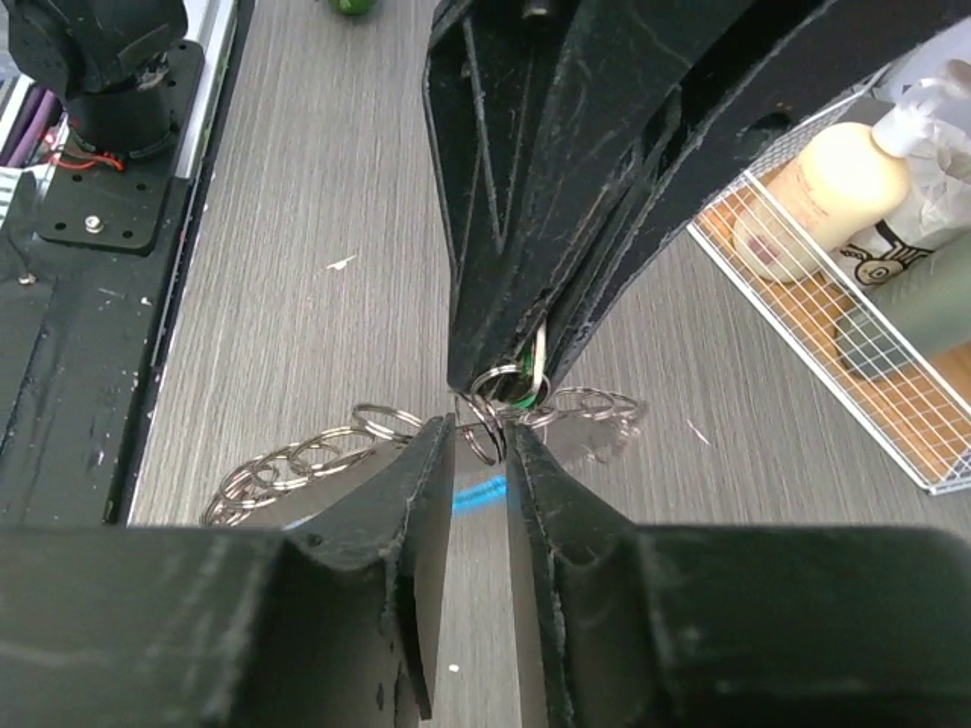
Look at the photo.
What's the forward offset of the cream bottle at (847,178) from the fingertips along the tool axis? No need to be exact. Still 0.28 m.
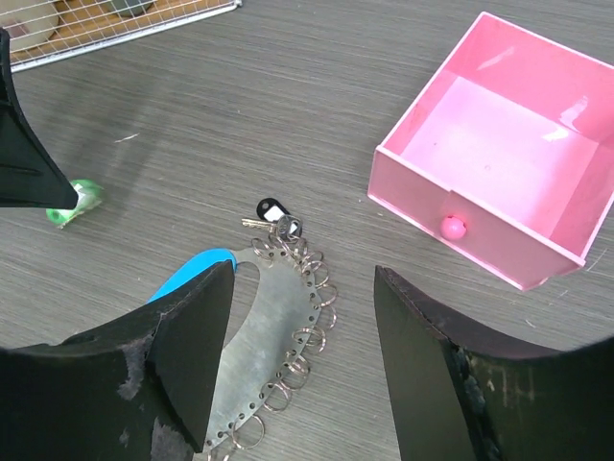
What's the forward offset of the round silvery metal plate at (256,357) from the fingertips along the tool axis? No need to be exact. Still 0.03 m.
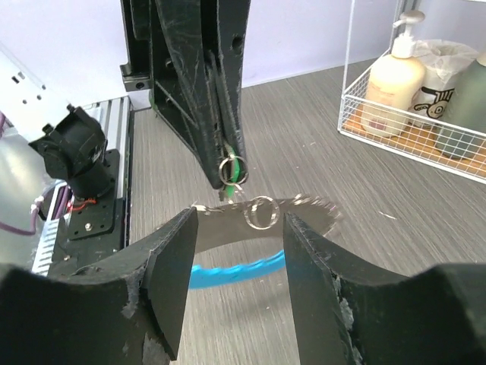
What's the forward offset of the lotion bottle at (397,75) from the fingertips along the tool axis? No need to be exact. Still 0.32 m.
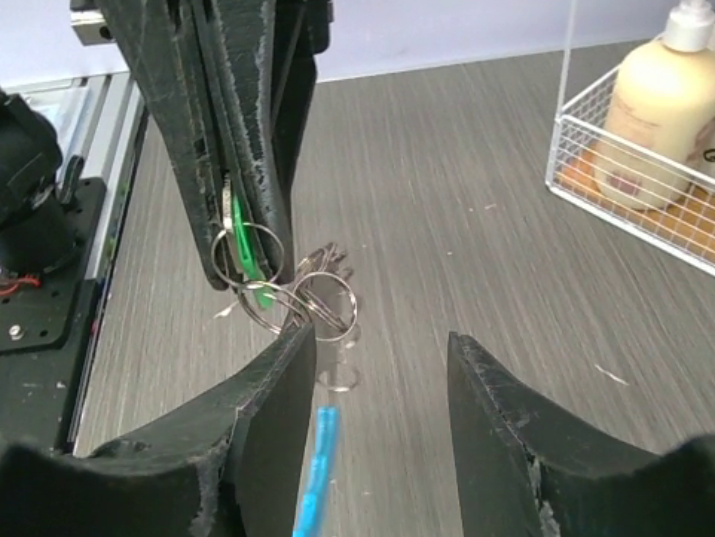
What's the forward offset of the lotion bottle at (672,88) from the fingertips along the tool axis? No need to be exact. Still 0.28 m.
